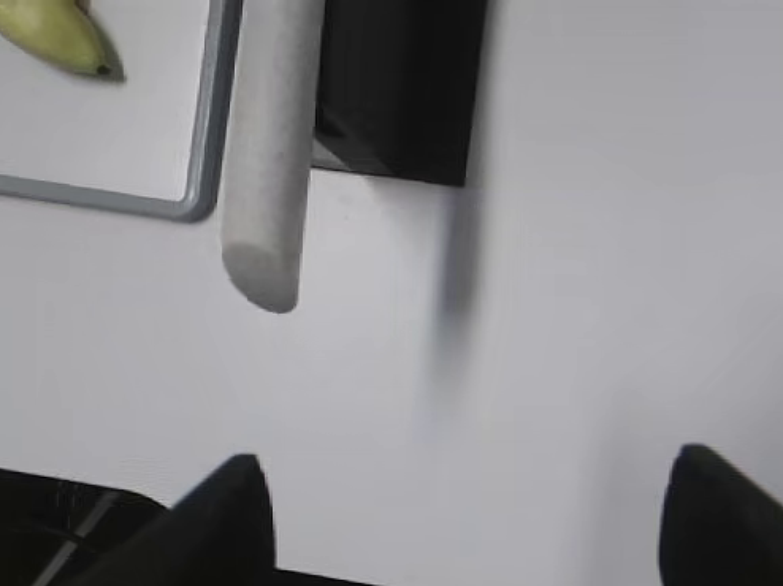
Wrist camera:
> The banana is not as close as the handle to which side edge of the photo, right or left?
right
> If you moved straight from the lens to each object at the same pace, which trip, to the banana or the handle, would be quicker?
the handle
> If I drag the banana straight away from the handle, which way does it move in the image, left or right?
left
